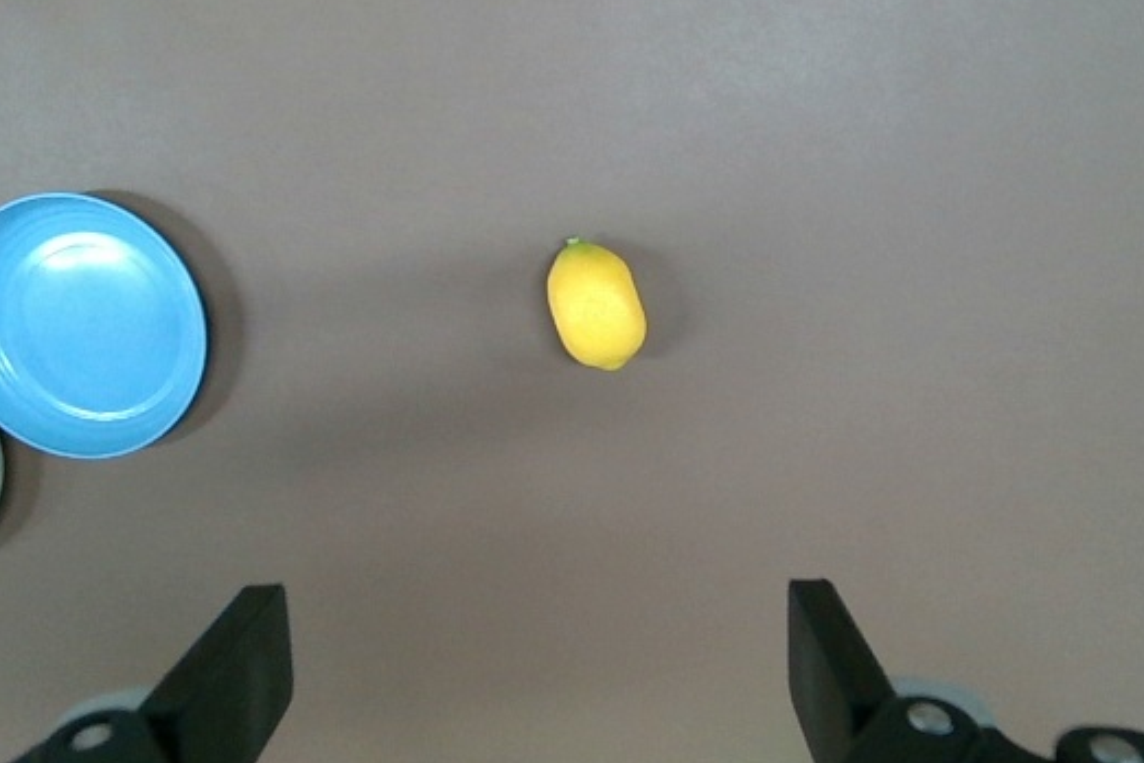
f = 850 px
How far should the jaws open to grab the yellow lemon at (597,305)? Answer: 5.9 cm wide.
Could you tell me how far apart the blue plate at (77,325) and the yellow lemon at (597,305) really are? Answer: Estimated: 38.9 cm.
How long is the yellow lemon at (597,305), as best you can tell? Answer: I'd put the yellow lemon at (597,305) at 9.2 cm.
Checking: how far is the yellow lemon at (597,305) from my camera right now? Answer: It's roughly 54.3 cm from the lens.
